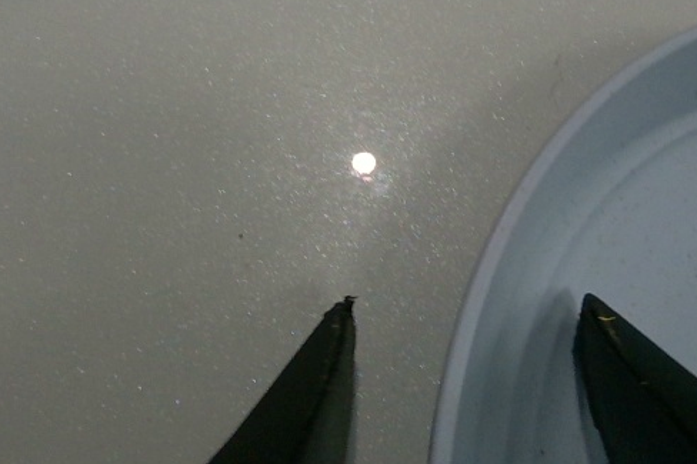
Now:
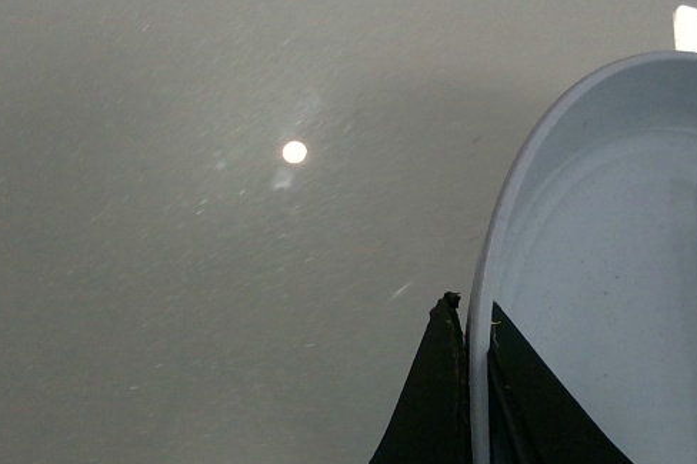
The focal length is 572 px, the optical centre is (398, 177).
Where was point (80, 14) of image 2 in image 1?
[119, 10]
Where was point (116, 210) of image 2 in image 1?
[212, 304]
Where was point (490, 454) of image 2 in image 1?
on the gripper
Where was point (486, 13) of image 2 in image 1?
out of view
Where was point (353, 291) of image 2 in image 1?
hidden
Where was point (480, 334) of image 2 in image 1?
on the gripper
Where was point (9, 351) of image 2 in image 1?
out of view
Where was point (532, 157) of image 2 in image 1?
moved
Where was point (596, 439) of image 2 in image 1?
on the gripper
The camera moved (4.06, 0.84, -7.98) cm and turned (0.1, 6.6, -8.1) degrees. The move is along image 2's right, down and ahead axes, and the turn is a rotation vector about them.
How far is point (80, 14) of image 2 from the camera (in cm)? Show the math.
Same point in image 1: (119, 10)
Lens distortion: small
With the camera's turn undone = (119, 10) rotated by (-0.1, -6.6, 8.1) degrees = (61, -44)
Shift in y = -44 - 14 = -58 px
Pixels from centre = -44 - 177 = -221 px
Depth = (focal length × move down - pixels from centre × move ahead) / shift = (572 × 0.84 - (-221) × (-7.98)) / (-58) = (480.48 - 1763.58) / (-58) = -1283.1 / (-58) = 22.1 cm
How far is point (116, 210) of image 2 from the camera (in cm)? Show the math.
Same point in image 1: (212, 304)
Lens distortion: small
With the camera's turn undone = (212, 304) rotated by (-0.1, -6.6, 8.1) degrees = (119, 278)
Shift in y = 278 - 210 = 68 px
Pixels from centre = 278 - 177 = 101 px
Depth = (focal length × move down - pixels from centre × move ahead) / shift = (572 × 0.84 - 101 × (-7.98)) / 68 = (480.48 - (-805.98)) / 68 = 1286.46 / 68 = 18.9 cm
